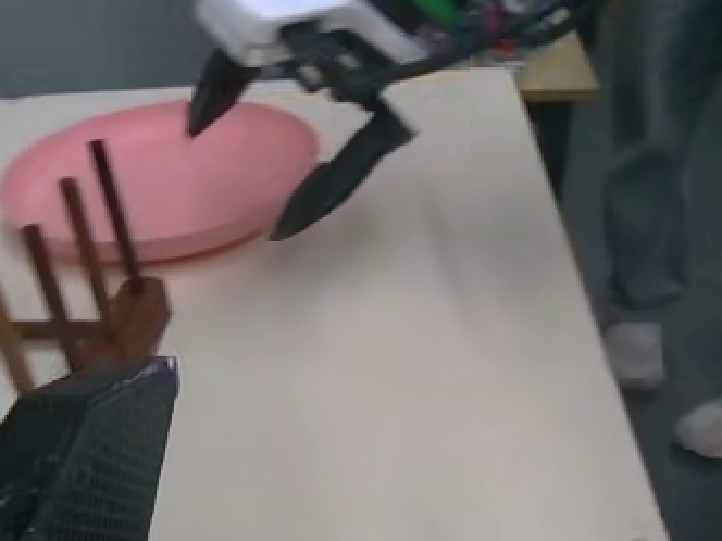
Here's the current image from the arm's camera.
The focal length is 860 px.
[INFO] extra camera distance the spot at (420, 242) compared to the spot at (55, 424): 38.9cm
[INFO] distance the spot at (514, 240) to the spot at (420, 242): 5.0cm
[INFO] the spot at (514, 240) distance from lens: 46.2cm
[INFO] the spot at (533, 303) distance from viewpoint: 41.3cm
